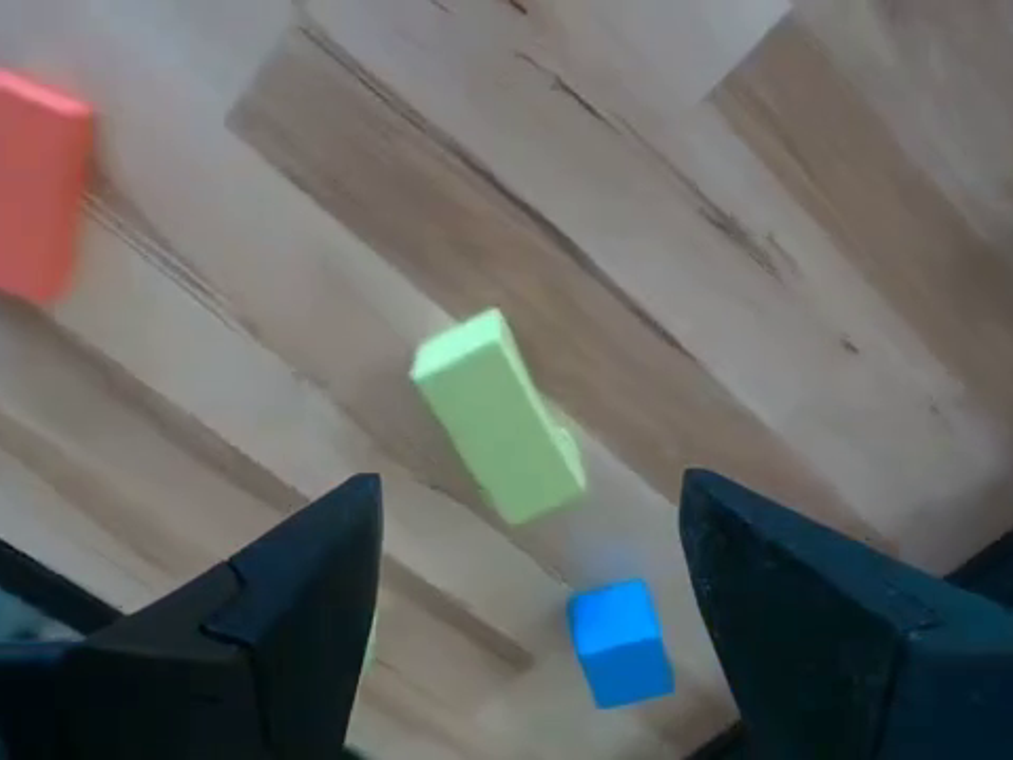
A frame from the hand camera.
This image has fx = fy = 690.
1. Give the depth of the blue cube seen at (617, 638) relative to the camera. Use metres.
About 0.25 metres.
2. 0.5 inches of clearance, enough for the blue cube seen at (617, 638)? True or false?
False.
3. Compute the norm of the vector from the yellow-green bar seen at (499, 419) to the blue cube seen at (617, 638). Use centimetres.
About 10 centimetres.
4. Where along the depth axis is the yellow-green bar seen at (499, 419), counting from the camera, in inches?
About 8 inches.
